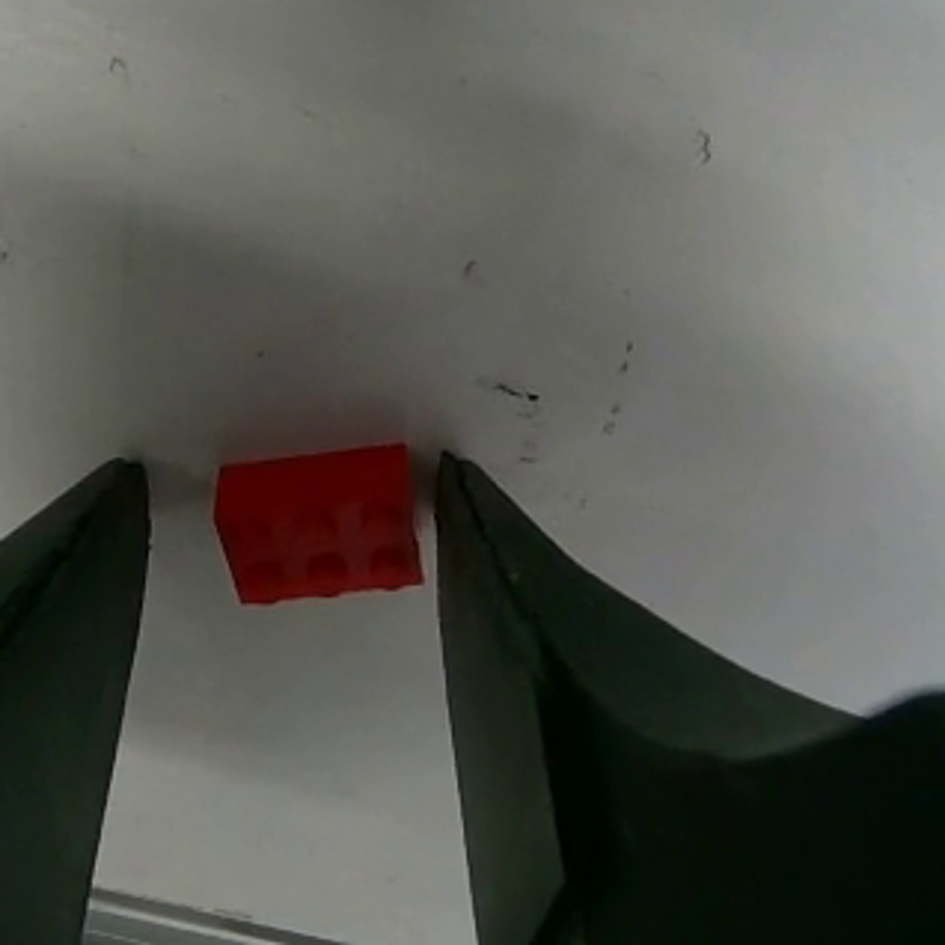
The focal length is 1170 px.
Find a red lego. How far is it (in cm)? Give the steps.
Pixel: (316, 527)
Opposite edges: (222, 536), (411, 515)
Size in pixels = √((411 - 222)² + (536 - 515)²) = 190 px
Real size ≈ 2.3 cm
Depth = focal length · real size / size in pixels = 1170 · 2.3 / 190 = 14.2 cm
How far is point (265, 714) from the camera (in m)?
0.18
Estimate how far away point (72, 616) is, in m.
0.10
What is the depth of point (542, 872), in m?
0.07
